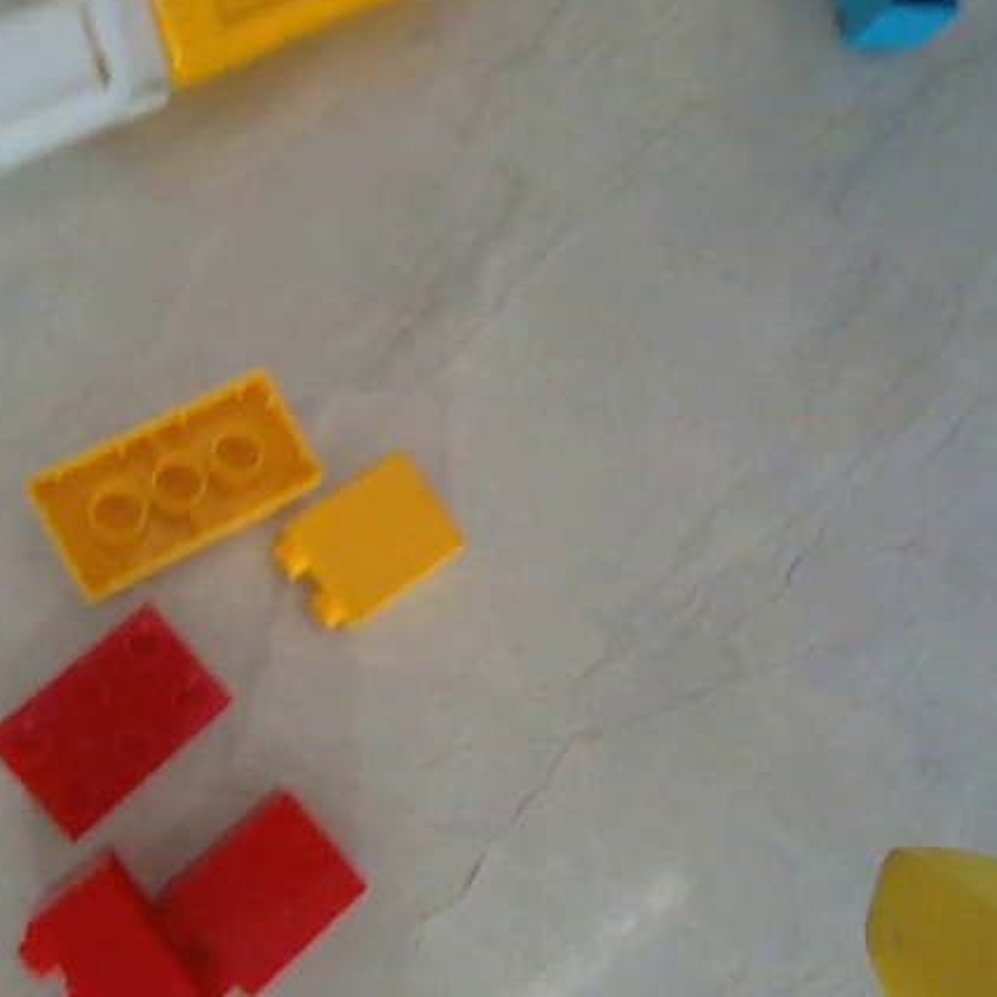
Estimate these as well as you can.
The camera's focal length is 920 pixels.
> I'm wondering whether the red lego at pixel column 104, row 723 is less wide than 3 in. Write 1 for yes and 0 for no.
1
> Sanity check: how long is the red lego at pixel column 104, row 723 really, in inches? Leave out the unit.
1.8
